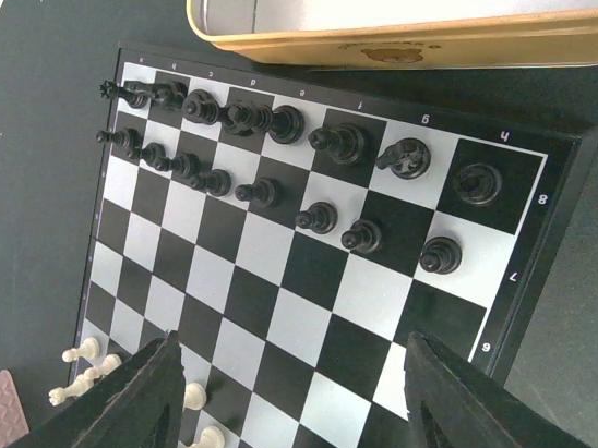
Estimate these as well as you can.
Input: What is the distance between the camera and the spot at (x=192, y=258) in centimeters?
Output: 25.7 cm
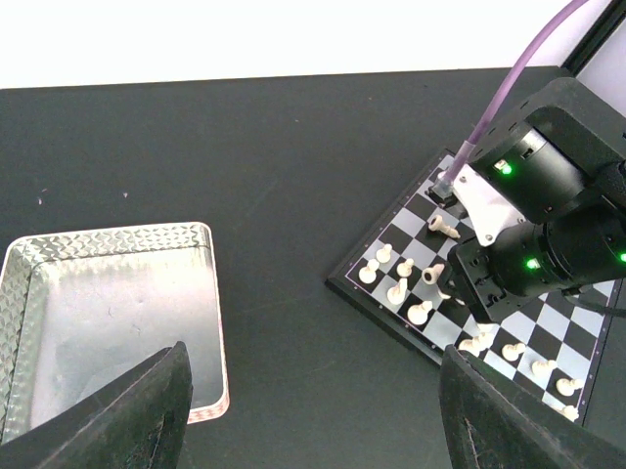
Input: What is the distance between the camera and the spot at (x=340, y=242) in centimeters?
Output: 44.2 cm
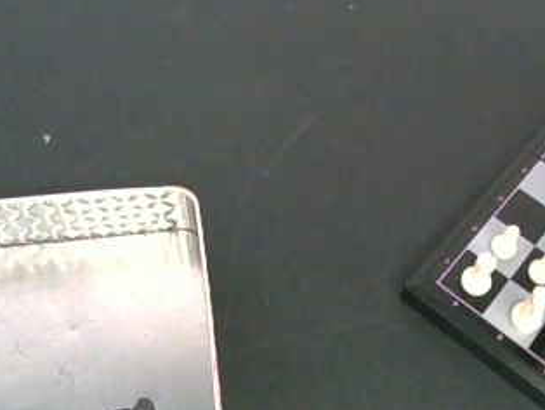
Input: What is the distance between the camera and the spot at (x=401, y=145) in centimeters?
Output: 46.6 cm
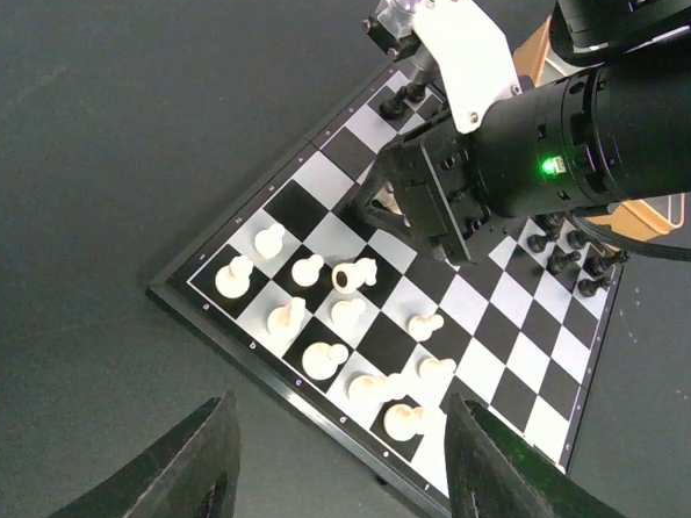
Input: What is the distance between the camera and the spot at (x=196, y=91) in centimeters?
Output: 30.0 cm
